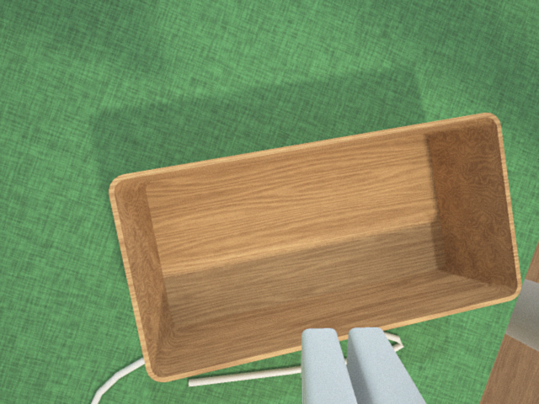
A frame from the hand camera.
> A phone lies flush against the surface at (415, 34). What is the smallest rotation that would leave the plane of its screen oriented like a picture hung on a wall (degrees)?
About 90°.
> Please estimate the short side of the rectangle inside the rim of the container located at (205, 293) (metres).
About 0.132 m.
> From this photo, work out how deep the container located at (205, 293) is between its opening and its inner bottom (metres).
About 0.085 m.
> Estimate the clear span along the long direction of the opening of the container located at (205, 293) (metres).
About 0.266 m.
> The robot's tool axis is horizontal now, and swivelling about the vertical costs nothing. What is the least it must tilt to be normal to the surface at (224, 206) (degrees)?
About 90°.
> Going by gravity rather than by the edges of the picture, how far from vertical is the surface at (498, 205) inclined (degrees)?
About 0°.
